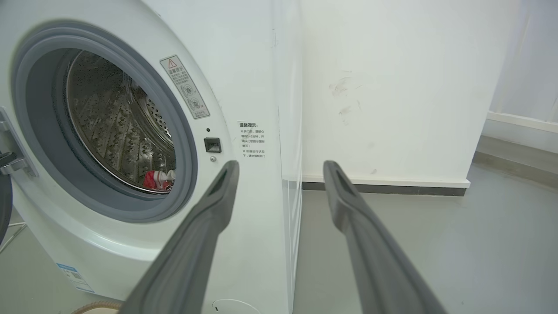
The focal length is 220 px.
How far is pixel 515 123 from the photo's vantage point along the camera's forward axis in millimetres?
1103

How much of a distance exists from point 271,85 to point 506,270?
870 mm

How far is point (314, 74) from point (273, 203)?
63.7 cm

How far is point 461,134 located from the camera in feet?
2.600

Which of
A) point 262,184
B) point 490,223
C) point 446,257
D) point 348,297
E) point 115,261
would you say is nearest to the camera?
point 262,184

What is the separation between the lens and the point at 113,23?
252 mm

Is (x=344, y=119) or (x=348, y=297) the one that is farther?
(x=344, y=119)

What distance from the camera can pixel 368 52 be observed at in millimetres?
743

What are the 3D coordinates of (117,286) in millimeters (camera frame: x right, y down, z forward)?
(-393, 324, 512)

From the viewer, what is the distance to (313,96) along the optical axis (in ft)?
2.761

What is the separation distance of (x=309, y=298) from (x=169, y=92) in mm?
595

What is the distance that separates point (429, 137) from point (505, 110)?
2.469ft

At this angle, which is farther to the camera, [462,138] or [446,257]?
[462,138]

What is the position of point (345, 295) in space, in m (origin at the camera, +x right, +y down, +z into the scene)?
(0.184, 0.379, 0.569)

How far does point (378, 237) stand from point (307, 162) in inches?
35.20

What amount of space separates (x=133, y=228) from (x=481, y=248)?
0.988 meters

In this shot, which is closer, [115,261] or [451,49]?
[115,261]

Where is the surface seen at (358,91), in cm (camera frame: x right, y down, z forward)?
(30.4, -23.7, 80.2)

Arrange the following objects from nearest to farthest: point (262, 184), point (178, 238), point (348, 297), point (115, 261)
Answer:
point (178, 238)
point (262, 184)
point (115, 261)
point (348, 297)

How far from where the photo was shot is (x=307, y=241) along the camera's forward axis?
2.455ft

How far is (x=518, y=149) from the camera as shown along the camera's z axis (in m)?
1.113

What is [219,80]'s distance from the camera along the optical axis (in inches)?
9.60

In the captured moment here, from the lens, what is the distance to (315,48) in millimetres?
769
